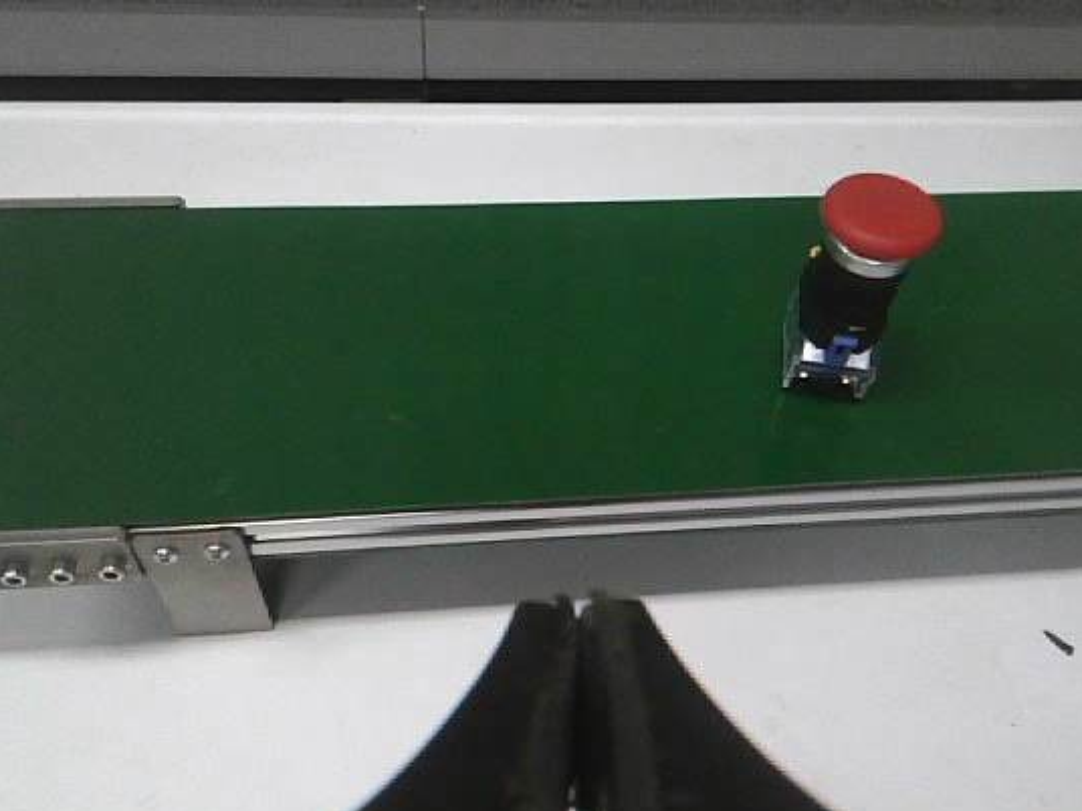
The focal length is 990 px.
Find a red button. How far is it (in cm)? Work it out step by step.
Location: (883, 216)
Endpoints: (822, 202), (942, 232)
Size in the image = sqrt((942 - 822)^2 + (232 - 202)^2) = 124 px
Physical size ≈ 3.7 cm
Distance from the camera = focal length * physical size / size in the image = 990 * 3.7 / 124 = 29.5 cm
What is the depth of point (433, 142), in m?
0.54
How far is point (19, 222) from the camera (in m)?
0.38
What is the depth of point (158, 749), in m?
0.34
